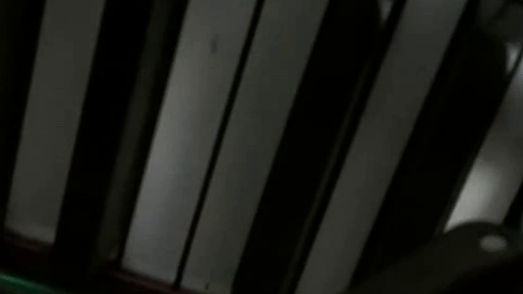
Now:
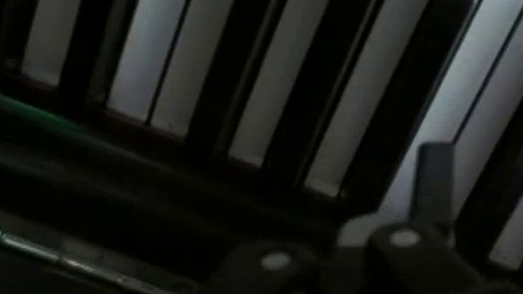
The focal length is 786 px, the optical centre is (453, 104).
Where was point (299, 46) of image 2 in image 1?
[378, 176]
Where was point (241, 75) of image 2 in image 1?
[301, 224]
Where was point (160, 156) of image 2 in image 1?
out of view
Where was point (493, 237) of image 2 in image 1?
out of view
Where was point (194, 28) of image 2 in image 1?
[233, 160]
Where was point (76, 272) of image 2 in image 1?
out of view
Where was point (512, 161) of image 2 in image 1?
out of view
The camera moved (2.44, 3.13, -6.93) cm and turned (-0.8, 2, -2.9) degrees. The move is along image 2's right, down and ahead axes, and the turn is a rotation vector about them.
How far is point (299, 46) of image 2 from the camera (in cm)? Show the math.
Match in image 1: (378, 176)
Lens distortion: small
Corrected for the turn = (378, 176) rotated by (0.8, -2, 2.9) degrees = (347, 161)
Parallax in y = 161 - 46 = 115 px
Pixels from centre = 161 - 104 = 57 px
Depth = (focal length * move down - pixels from centre * move ahead) / parallax = (786 * 3.13 - 57 * (-6.93)) / 115 = (2460.18 - (-395.01)) / 115 = 2855.19 / 115 = 24.8 cm
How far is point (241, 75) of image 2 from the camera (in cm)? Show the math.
Match in image 1: (301, 224)
Lens distortion: small
Corrected for the turn = (301, 224) rotated by (0.8, -2, 2.9) degrees = (267, 205)
Parallax in y = 205 - 75 = 130 px
Pixels from centre = 205 - 104 = 101 px
Depth = (focal length * move down - pixels from centre * move ahead) / parallax = (786 * 3.13 - 101 * (-6.93)) / 130 = (2460.18 - (-699.93)) / 130 = 3160.11 / 130 = 24.3 cm
